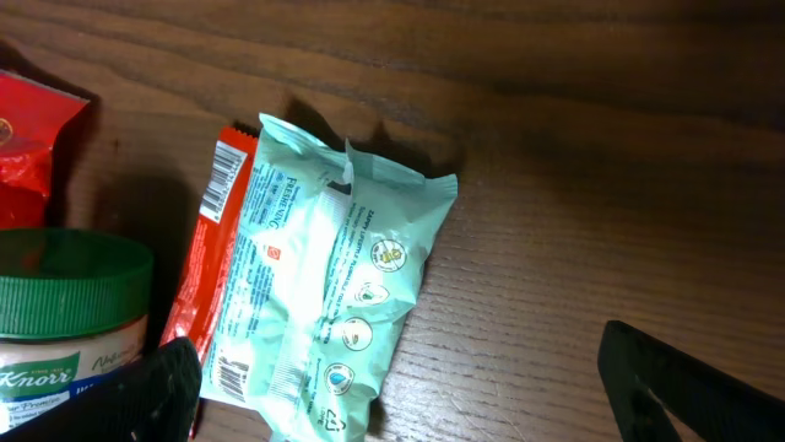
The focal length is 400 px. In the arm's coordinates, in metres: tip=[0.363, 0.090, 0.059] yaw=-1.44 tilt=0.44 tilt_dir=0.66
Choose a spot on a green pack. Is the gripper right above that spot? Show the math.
Green pack: at (345, 213)
Going straight down, the gripper lands at: (430, 296)
Offset right in the picture ≈ -0.027 m
Offset up in the picture ≈ 0.035 m
Picture right, in the arm's axes = (cos(yaw), sin(yaw)) = (cos(-1.44), sin(-1.44)) = (0.130, -0.991)
Picture up, in the arm's axes = (-sin(yaw), cos(yaw)) = (0.991, 0.130)
Move = offset right × picture right + offset up × picture up = -0.027 × (0.130, -0.991) + 0.035 × (0.991, 0.130) = (0.031, 0.031) m
Target = tip + move = (0.363, 0.090) + (0.031, 0.031) = (0.394, 0.121) m
Length of the move = √(0.031² + 0.031²) = 0.044 m
Lined up (within 0.02 m)? 0.044 ≥ 0.02, so no
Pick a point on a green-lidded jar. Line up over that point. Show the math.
Green-lidded jar: at (75, 271)
Going straight down, the gripper lands at: (430, 296)
Offset right in the picture ≈ -0.133 m
Offset up in the picture ≈ 0.010 m
Picture right, in the arm's axes = (cos(yaw), sin(yaw)) = (cos(-1.44), sin(-1.44)) = (0.130, -0.991)
Picture up, in the arm's axes = (-sin(yaw), cos(yaw)) = (0.991, 0.130)
Move = offset right × picture right + offset up × picture up = -0.133 × (0.130, -0.991) + 0.010 × (0.991, 0.130) = (-0.007, 0.133) m
Target = tip + move = (0.363, 0.090) + (-0.007, 0.133) = (0.356, 0.223) m
Length of the move = √((-0.007)² + 0.133²) = 0.133 m
Already lined up (within 0.02 m)? 0.133 ≥ 0.02, so no
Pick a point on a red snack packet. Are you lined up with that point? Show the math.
Red snack packet: at (39, 108)
Going straight down, the gripper lands at: (430, 296)
Offset right in the picture ≈ -0.185 m
Offset up in the picture ≈ 0.082 m
Picture right, in the arm's axes = (cos(yaw), sin(yaw)) = (cos(-1.44), sin(-1.44)) = (0.130, -0.991)
Picture up, in the arm's axes = (-sin(yaw), cos(yaw)) = (0.991, 0.130)
Move = offset right × picture right + offset up × picture up = -0.185 × (0.130, -0.991) + 0.082 × (0.991, 0.130) = (0.057, 0.194) m
Target = tip + move = (0.363, 0.090) + (0.057, 0.194) = (0.420, 0.284) m
Length of the move = √(0.057² + 0.194²) = 0.202 m
Lined up (within 0.02 m)? 0.202 ≥ 0.02, so no
